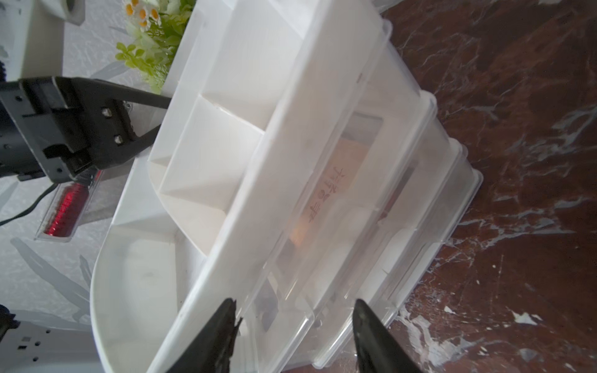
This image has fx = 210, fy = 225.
How far is the white organizer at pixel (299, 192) from my fingertips?

The gap between the jaw tips and the white organizer is about 4.9 cm.

